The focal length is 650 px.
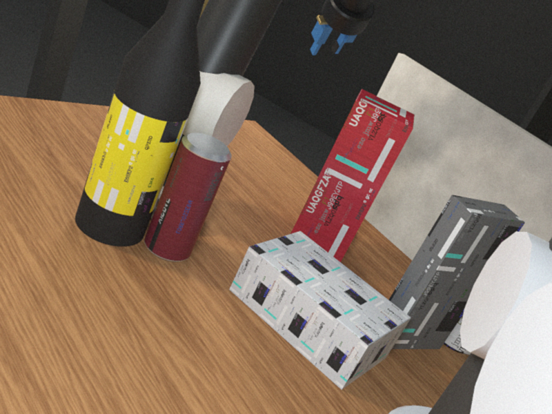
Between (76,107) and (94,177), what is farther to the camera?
(76,107)

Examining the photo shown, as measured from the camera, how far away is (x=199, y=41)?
27.86 inches

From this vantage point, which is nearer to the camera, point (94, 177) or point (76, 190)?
point (94, 177)

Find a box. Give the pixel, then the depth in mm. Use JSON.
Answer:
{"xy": [354, 172], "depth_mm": 791}

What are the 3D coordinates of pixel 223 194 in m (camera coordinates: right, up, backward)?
(-0.071, 0.017, -0.880)

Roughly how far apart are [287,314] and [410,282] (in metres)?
0.144

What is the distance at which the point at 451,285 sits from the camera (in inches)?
27.37

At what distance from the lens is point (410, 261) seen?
93.4cm

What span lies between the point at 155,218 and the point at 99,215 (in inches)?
2.26

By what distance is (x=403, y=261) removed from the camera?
92.5 cm

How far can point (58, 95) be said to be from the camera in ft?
6.846

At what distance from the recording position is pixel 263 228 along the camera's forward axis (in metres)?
0.844

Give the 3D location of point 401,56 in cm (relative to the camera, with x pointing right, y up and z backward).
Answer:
(25.7, 30.8, -132.4)

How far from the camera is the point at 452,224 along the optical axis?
658mm

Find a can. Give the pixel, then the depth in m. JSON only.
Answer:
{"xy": [187, 196], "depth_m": 0.653}

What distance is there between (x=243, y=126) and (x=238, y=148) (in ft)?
0.350

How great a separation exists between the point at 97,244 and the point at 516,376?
45.8cm

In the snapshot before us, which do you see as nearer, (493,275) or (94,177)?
(493,275)

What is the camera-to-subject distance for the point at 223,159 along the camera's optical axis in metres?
0.644
